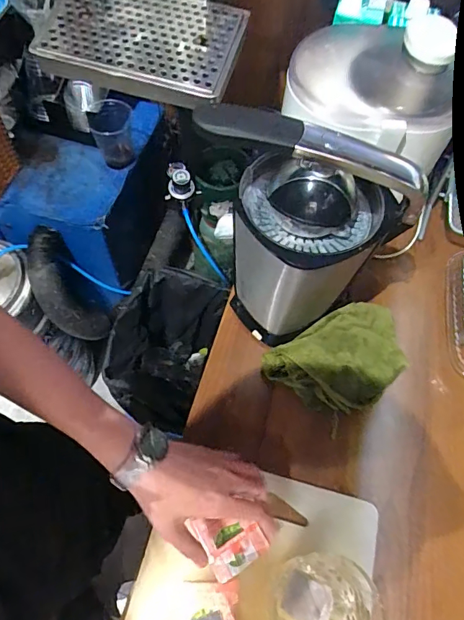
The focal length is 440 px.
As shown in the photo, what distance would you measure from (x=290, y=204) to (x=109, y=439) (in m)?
0.286

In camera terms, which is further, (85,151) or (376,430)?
(85,151)

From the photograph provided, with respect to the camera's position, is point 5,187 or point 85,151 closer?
point 5,187

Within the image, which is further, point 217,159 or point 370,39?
point 217,159

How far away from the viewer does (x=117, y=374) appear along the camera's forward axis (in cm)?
96.3

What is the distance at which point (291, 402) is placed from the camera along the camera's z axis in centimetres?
57.9

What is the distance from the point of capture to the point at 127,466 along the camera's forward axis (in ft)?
1.211

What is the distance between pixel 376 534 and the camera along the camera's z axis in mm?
496

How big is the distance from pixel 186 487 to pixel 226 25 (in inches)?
20.59

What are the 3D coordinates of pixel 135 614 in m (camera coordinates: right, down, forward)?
(-0.102, 0.321, 0.459)

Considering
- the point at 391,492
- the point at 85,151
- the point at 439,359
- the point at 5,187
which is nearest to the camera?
the point at 391,492

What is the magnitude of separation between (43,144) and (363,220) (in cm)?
80.3

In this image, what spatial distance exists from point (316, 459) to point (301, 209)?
30.5 cm

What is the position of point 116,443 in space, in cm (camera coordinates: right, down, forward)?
(-9.8, 11.4, 37.2)

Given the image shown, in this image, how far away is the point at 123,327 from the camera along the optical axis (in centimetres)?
102.0

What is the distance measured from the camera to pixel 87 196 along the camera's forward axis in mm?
926

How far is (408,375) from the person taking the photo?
0.605 meters

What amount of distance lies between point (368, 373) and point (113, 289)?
690 millimetres

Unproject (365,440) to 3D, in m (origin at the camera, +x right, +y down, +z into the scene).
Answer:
(0.171, 0.167, 0.558)

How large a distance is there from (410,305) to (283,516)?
361mm

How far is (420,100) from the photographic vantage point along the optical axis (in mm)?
531

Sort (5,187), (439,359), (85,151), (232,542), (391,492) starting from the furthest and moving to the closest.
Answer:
(85,151) → (5,187) → (439,359) → (391,492) → (232,542)

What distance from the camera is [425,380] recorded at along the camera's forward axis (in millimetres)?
604
